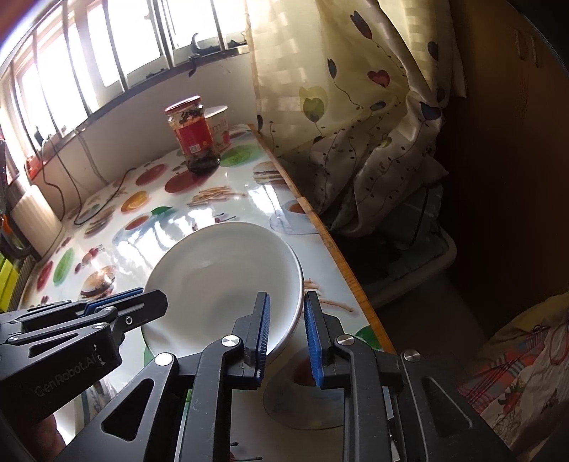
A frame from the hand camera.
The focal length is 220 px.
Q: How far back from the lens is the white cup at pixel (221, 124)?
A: 38.1 centimetres
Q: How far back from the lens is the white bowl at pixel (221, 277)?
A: 16.0 centimetres
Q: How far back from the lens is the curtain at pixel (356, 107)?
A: 35.9 centimetres
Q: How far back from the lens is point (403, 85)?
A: 31.4 centimetres
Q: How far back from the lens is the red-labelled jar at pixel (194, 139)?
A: 31.2 centimetres
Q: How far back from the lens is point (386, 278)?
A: 53.4 centimetres
